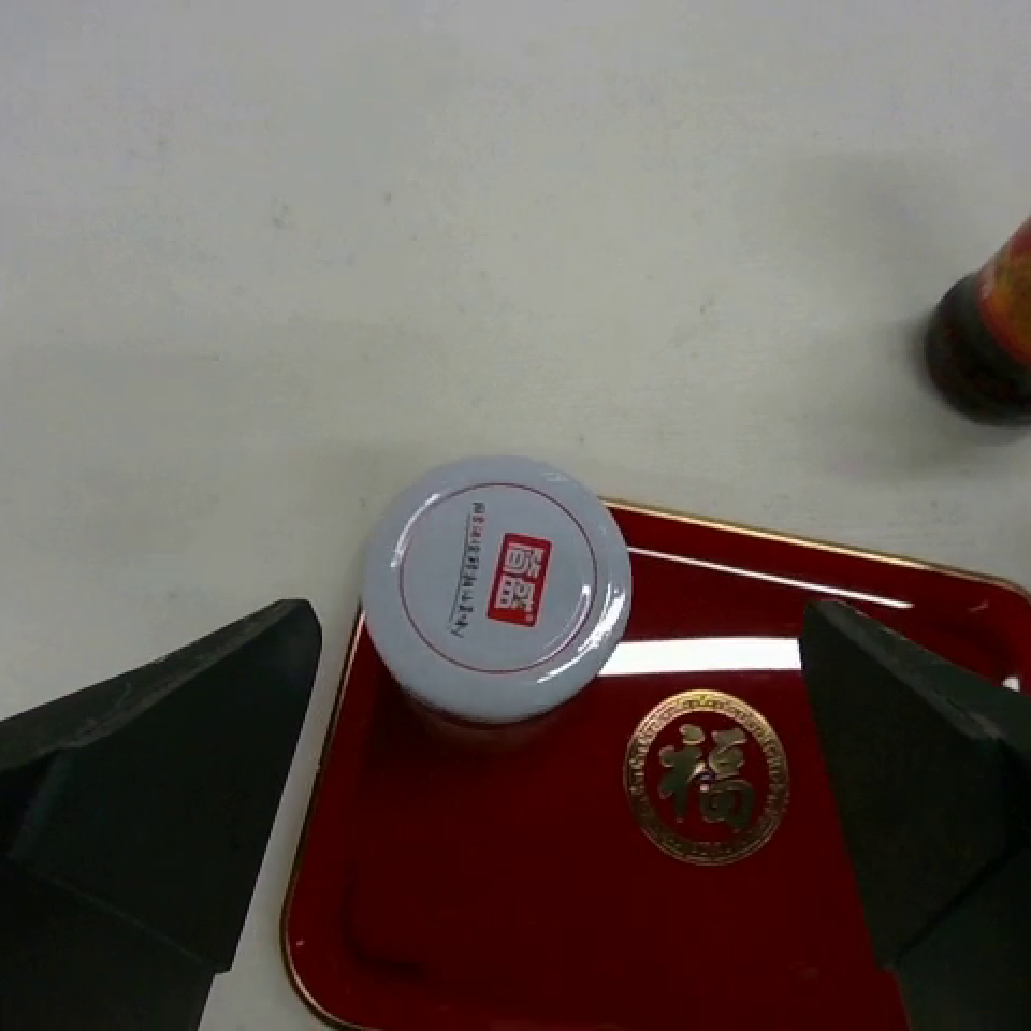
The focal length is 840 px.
Question: What distance separates the red gold-rimmed tray from the camera? Reply in plain English.
Answer: I'd estimate 263 millimetres.

Question: At what distance from the camera does the gold emblem at <705, 757> appear? Reply in plain English.
Answer: I'd estimate 278 millimetres.

Question: From this photo, how wide is the gold emblem at <705, 757>? Reply in plain English.
Answer: I'd estimate 54 millimetres.

